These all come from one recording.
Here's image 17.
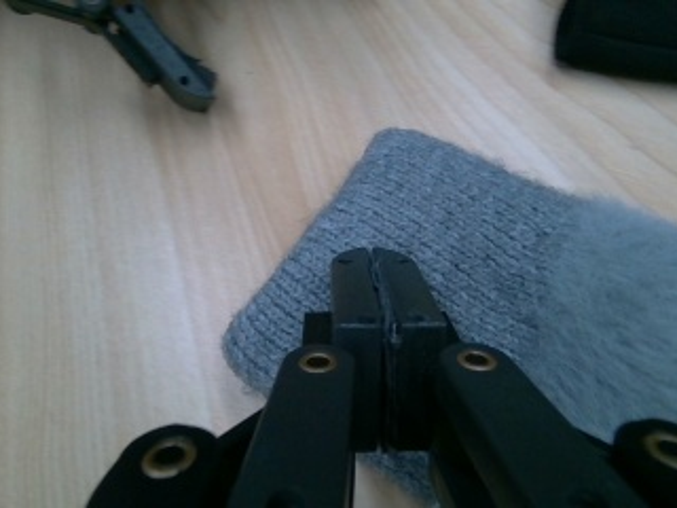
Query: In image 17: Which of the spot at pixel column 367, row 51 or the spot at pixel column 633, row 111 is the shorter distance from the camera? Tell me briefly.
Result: Going with the spot at pixel column 633, row 111.
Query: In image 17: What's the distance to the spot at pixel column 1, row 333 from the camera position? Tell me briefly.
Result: Depth: 14.3 cm.
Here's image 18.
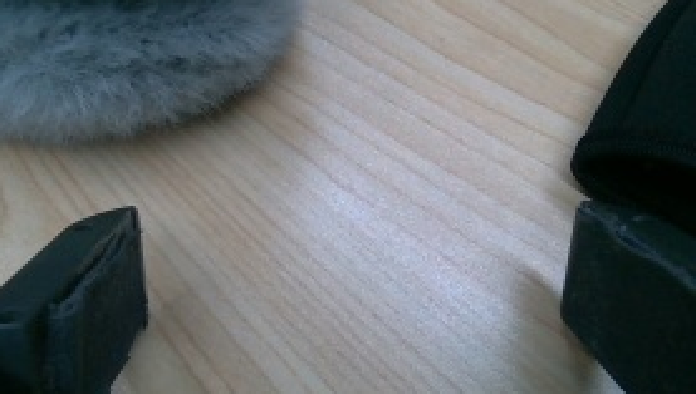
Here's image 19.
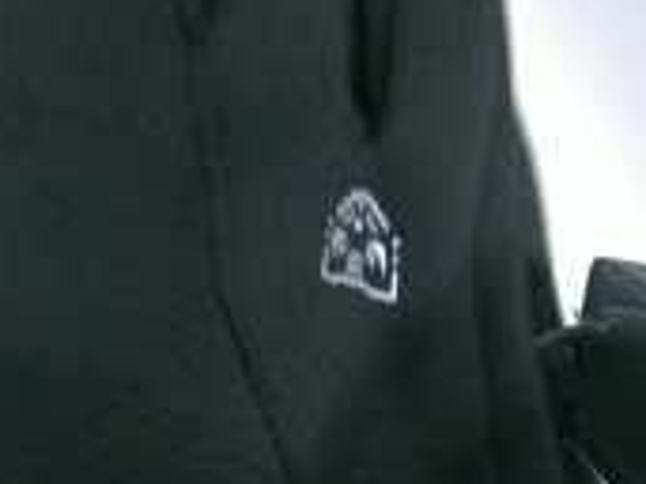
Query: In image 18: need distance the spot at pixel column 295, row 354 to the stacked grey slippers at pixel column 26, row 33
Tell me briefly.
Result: About 8.1 cm.
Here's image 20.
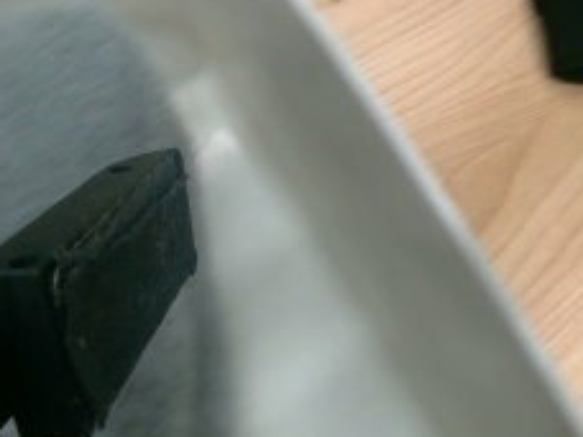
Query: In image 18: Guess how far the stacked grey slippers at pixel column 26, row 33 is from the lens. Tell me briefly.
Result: 10.2 cm, roughly.
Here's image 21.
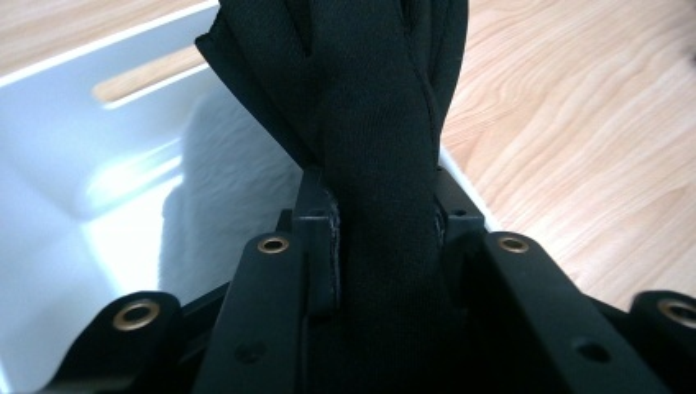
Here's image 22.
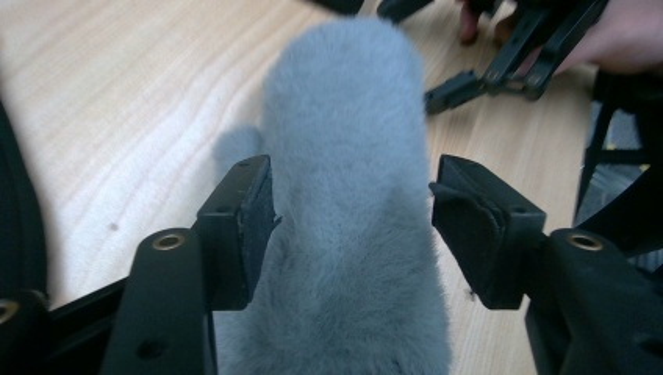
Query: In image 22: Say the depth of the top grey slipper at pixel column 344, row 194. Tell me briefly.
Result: 13.9 cm from the camera.
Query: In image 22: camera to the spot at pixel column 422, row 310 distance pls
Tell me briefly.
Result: Roughly 10.4 cm.
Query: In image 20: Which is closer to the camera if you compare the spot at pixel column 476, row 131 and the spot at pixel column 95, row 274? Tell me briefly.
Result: It's the spot at pixel column 95, row 274.
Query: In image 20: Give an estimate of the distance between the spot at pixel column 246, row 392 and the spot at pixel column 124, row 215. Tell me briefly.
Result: Estimated: 13.7 cm.
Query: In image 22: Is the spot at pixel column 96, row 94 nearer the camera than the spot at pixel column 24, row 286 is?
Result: no
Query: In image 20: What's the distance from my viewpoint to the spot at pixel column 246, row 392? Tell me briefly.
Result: 20.3 cm or so.
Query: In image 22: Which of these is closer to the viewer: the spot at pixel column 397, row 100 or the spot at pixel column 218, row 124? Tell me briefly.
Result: Should be the spot at pixel column 397, row 100.
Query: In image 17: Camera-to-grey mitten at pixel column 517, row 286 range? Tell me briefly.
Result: 10.7 cm, roughly.
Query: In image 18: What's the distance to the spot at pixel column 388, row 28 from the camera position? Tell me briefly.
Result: 14.1 cm.
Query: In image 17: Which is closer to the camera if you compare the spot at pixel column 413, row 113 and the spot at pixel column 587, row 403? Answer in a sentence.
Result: It looks like the spot at pixel column 587, row 403 is nearer.
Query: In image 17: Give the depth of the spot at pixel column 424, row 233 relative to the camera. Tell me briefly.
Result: That's 11.9 cm.
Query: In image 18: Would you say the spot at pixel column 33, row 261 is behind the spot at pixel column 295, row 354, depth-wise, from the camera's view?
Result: no
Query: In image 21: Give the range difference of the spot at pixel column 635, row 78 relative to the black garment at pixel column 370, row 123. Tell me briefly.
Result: Roughly 25.9 cm farther from the camera.
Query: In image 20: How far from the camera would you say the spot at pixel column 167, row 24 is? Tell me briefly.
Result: Roughly 23.6 cm from the viewpoint.
